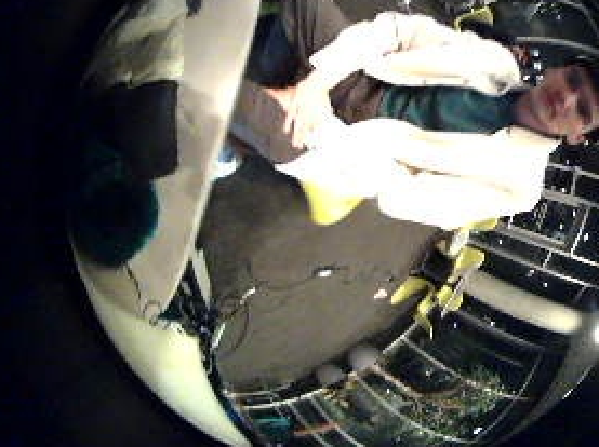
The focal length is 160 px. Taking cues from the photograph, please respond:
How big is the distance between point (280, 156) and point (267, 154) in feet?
0.12

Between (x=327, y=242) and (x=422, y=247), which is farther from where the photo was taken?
(x=422, y=247)

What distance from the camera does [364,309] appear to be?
6.271ft

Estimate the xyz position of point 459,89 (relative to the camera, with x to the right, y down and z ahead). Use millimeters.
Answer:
(326, -276, 147)

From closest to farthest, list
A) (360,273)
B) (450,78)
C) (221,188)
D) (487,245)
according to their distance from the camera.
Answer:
(450,78), (221,188), (360,273), (487,245)

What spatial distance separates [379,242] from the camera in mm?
1481

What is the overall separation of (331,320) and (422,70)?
83.66 inches

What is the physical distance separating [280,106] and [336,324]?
214.1 cm

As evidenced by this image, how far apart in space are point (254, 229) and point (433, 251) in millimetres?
2701

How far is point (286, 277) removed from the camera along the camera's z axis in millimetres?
1270

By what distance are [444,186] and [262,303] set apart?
1.42m

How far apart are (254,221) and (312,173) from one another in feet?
2.27

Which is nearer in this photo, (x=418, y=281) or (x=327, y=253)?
(x=327, y=253)

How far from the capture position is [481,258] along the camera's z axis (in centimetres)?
154.8

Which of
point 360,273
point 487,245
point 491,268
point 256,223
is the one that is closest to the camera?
point 256,223

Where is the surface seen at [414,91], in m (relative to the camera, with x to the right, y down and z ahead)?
(0.286, -0.347, 0.260)

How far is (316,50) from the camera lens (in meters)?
0.28

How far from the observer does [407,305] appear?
8.297 feet

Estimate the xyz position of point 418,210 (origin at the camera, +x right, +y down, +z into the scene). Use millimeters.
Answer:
(223, -14, 256)

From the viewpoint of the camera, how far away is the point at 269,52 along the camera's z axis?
35.9 centimetres

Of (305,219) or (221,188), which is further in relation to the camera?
(305,219)

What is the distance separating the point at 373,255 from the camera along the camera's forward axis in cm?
151.9

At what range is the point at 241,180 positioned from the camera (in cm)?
90.5
